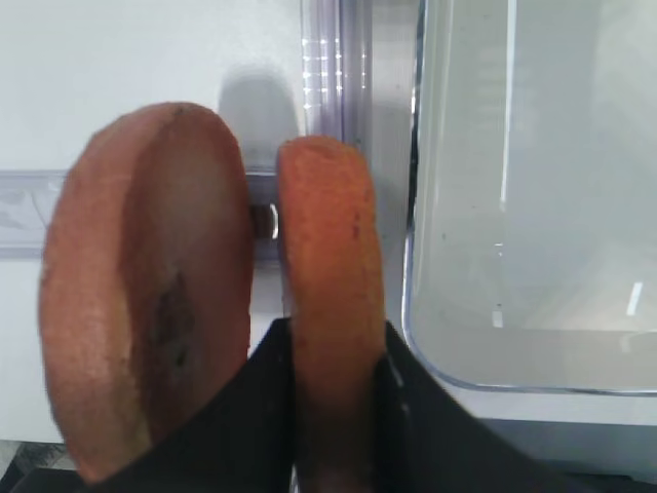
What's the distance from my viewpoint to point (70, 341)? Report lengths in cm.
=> around 8.7 centimeters
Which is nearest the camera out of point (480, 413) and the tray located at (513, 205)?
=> the tray located at (513, 205)
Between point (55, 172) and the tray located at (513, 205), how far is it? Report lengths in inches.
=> around 6.4 inches
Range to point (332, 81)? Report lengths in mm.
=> around 163 millimeters
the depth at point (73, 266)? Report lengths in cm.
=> around 8.7 centimeters
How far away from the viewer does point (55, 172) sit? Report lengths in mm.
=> around 183 millimeters
